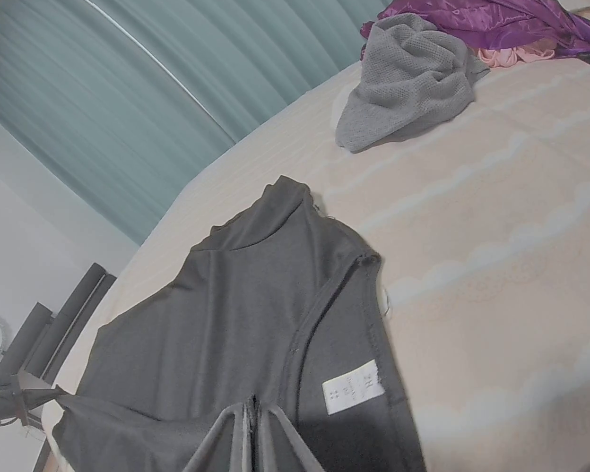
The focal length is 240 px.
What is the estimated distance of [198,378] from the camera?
0.566 feet

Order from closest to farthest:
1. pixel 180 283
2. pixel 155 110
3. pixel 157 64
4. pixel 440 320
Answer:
pixel 440 320 < pixel 180 283 < pixel 157 64 < pixel 155 110

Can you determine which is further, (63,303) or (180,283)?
(63,303)

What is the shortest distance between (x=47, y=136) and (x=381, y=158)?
278.4 cm

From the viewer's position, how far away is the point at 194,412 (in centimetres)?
14.7

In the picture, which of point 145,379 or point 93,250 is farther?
point 93,250

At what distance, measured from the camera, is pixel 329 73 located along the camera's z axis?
1.308 meters

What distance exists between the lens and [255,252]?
0.285 meters

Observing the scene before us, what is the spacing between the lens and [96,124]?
1519 millimetres

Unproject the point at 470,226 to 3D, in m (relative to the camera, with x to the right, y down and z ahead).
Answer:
(0.116, -0.010, 0.150)

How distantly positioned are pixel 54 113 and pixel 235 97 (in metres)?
1.650

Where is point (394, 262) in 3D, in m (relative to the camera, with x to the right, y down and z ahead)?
(0.069, 0.017, 0.166)

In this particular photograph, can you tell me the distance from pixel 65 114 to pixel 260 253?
241.2 centimetres

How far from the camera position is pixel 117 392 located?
0.224m

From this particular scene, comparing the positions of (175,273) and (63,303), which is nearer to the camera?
(175,273)

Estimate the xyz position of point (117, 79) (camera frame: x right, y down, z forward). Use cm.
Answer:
(-116.4, -117.2, 131.7)

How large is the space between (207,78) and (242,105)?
282 mm

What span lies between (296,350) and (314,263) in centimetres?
7.8

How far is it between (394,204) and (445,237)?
2.37 inches

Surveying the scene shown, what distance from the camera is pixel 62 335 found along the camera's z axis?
4.439 ft

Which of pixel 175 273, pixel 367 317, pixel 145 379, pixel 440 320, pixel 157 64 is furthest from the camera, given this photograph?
pixel 157 64

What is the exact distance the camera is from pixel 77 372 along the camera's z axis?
15.23 inches

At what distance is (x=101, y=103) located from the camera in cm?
141.8
